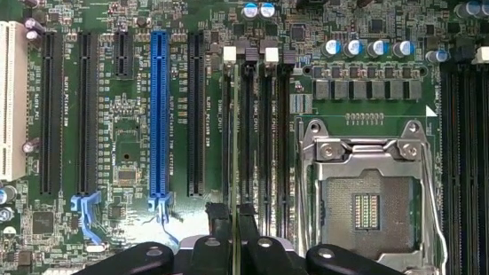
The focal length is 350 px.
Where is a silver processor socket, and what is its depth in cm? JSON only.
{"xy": [366, 201], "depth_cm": 19.4}
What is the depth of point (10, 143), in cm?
18.5
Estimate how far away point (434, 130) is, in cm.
19.8
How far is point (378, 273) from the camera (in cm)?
8.5
